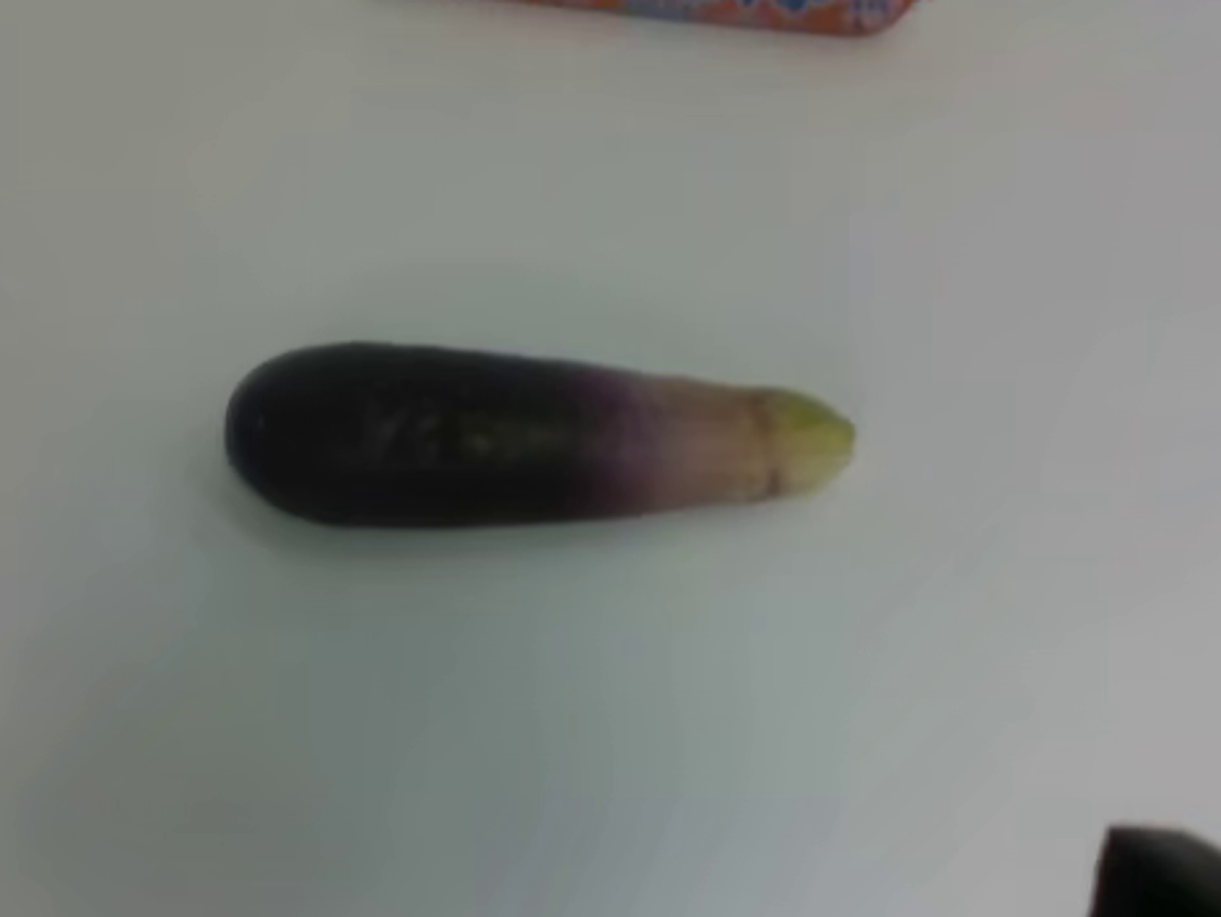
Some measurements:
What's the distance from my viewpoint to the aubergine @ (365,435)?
38.4 cm
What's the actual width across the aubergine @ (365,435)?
4.0 cm
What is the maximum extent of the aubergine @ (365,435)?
15.7 cm
